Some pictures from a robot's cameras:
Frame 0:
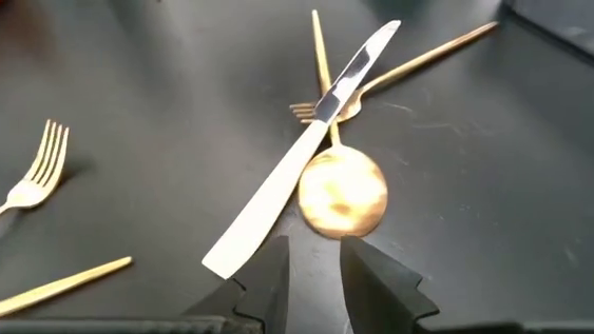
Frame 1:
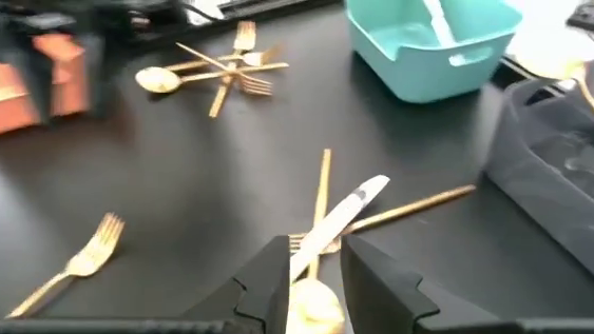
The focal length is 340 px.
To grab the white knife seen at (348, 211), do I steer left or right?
right

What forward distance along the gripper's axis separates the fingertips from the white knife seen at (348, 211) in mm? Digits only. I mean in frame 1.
178

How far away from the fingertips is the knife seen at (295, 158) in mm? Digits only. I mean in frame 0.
103

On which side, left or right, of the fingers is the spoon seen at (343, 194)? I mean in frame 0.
right

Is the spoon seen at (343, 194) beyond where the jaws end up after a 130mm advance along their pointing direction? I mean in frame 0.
No.

